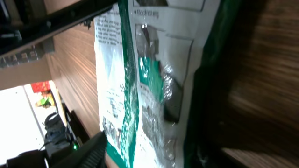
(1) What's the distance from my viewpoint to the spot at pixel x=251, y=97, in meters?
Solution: around 0.063 m
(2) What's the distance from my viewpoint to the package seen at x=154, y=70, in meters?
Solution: around 0.084 m
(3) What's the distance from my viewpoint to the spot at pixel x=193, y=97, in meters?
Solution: around 0.074 m
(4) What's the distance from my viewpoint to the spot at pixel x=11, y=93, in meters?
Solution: around 1.992 m
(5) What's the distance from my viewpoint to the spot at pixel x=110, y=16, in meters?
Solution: around 0.118 m
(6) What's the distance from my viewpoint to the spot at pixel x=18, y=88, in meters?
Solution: around 2.020 m
